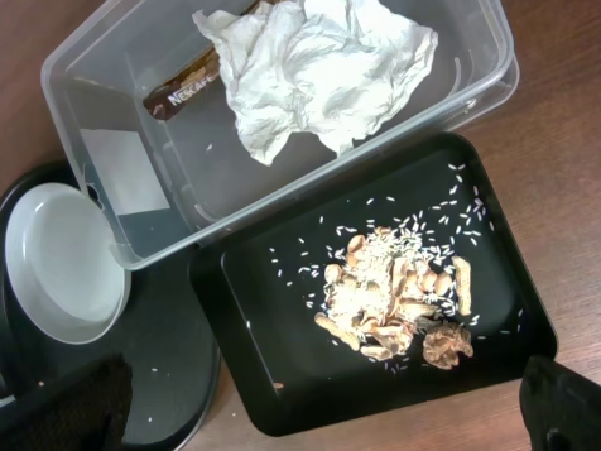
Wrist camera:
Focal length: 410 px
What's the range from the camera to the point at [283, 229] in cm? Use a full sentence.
The point at [283, 229] appears at a camera distance of 38.7 cm.
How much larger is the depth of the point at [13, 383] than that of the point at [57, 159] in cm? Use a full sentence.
The difference in camera distance, the point at [13, 383] minus the point at [57, 159], is 8.2 cm.
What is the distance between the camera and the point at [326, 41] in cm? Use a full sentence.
The depth of the point at [326, 41] is 31.1 cm.
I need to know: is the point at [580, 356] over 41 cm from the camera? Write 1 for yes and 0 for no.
0
